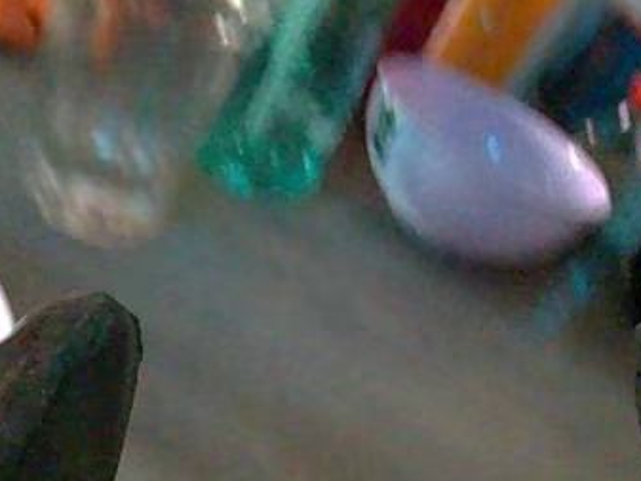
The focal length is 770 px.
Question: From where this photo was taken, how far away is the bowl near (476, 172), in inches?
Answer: approximately 13.9 in

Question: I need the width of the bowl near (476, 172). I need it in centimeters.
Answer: approximately 12.3 cm

